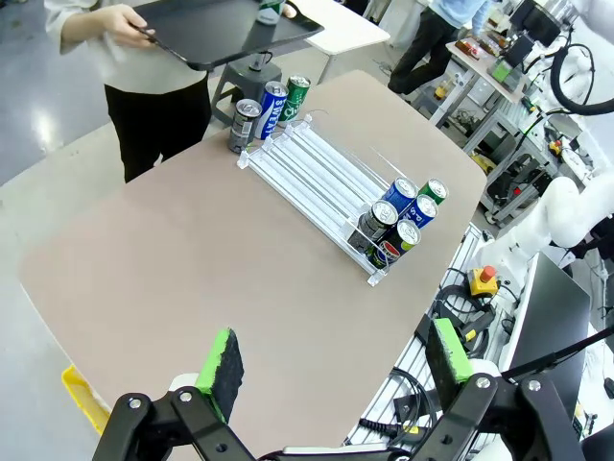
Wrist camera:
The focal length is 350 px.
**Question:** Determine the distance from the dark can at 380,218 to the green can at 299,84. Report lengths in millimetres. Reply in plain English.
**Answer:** Between the dark can at 380,218 and the green can at 299,84, the distance is 363 millimetres.

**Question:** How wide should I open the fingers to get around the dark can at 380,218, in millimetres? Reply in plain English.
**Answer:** The dark can at 380,218 is approximately 55 millimetres in width.

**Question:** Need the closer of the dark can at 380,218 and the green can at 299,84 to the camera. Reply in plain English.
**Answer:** Of the dark can at 380,218 and the green can at 299,84, the shallower in depth is the dark can.

